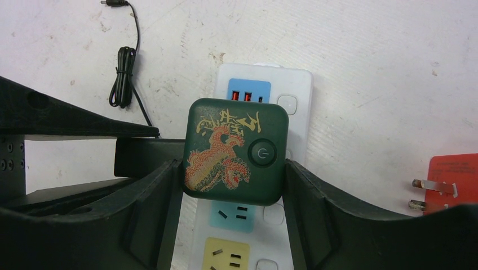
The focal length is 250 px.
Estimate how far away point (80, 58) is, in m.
0.296
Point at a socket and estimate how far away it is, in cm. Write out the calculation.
Location: (226, 253)
Endpoints: (204, 253), (249, 258)
Span in pixels = sqrt((249 - 204)**2 + (258 - 253)**2) = 45 px
Actual span ~ 3.5 cm
Distance from the camera = focal length * actual span / span in pixels = 250 * 3.5 / 45 = 19.4 cm
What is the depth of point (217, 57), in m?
0.247
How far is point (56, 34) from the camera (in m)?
0.312
